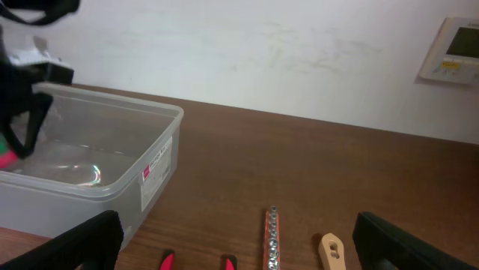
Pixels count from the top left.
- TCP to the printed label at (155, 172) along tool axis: 16.4 cm.
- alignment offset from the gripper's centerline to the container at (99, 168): 21.3 cm left / 12.9 cm down.
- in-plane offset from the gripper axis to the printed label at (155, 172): 9.6 cm left / 8.5 cm down.
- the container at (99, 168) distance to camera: 36.8 cm.
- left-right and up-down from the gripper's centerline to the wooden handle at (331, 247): 11.0 cm right / 16.7 cm down.
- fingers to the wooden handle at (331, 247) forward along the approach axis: 13.1 cm.
